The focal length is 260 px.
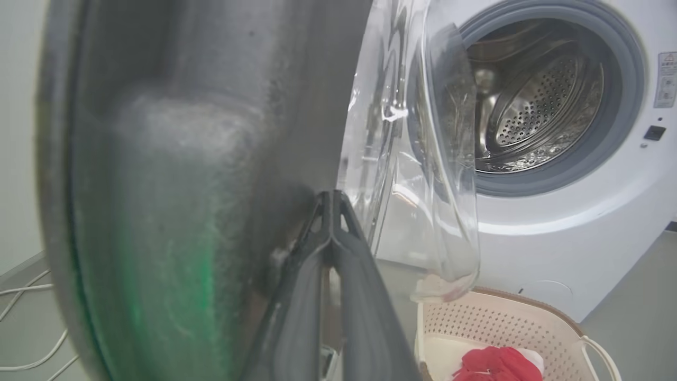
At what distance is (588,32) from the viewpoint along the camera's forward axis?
1.213 ft

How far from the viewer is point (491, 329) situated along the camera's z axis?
550 millimetres

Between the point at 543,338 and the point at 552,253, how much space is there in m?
0.171

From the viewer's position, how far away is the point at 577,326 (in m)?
0.450

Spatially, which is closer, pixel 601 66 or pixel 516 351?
pixel 601 66

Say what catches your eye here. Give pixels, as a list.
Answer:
- door (185, 186)

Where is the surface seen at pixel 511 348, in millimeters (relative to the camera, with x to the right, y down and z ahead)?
(344, 324, 496)

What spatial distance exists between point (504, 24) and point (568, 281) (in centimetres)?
54.6

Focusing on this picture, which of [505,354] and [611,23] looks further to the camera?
[505,354]

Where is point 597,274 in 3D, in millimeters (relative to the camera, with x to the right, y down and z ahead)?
(545, 191, 516)

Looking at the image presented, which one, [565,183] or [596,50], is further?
[565,183]

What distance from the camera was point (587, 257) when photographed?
50.5 centimetres

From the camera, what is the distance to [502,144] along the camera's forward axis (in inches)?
32.08

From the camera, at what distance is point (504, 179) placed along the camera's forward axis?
0.518 m

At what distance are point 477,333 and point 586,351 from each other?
0.624ft

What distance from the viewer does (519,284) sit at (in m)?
0.591

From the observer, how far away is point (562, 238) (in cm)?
50.3

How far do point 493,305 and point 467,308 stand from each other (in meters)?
0.052
